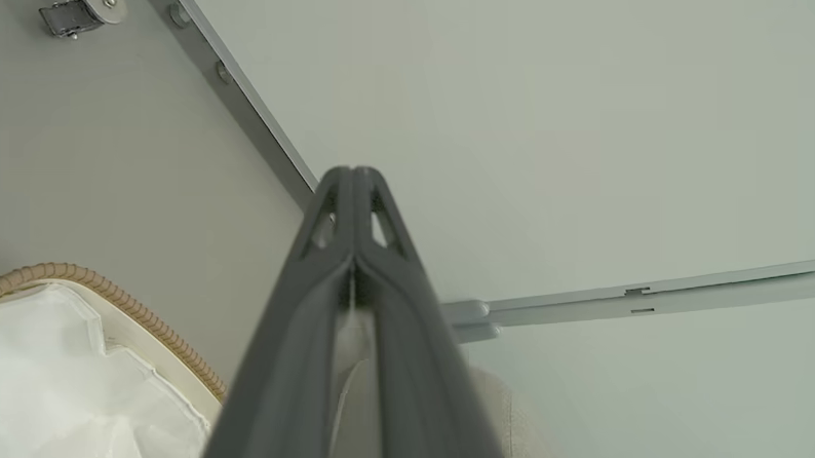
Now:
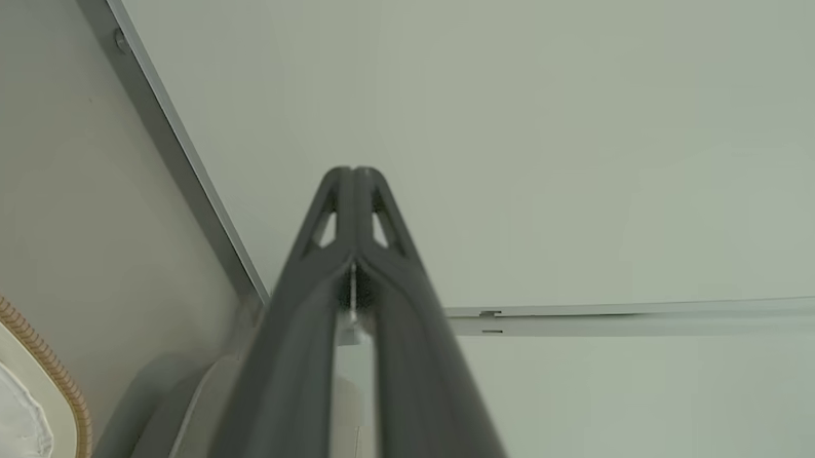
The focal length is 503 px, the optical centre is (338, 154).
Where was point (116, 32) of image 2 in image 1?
[217, 65]
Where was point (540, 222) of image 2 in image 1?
[681, 183]
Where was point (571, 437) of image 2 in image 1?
[754, 420]
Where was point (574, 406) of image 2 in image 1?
[753, 384]
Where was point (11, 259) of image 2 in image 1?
[158, 285]
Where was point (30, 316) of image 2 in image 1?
[181, 336]
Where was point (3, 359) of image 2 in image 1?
[164, 375]
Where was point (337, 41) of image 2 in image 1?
[426, 30]
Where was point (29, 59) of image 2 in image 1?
[146, 102]
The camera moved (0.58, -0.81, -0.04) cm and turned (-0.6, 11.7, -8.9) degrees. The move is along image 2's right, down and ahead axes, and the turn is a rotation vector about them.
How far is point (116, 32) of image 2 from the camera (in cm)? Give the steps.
Match in image 1: (217, 65)
Lens distortion: small
Corrected for the turn = (217, 65) rotated by (0.6, -11.7, 8.9) degrees = (118, 26)
Parallax in y = 26 - 32 = -6 px, too small to triangulate
Depth by eye: about 73.0 cm
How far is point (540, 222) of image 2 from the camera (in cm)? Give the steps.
Match in image 1: (681, 183)
Lens distortion: small
Corrected for the turn = (681, 183) rotated by (0.6, -11.7, 8.9) degrees = (540, 215)
Parallax in y = 215 - 222 = -7 px, too small to triangulate
Depth by eye: about 71.5 cm
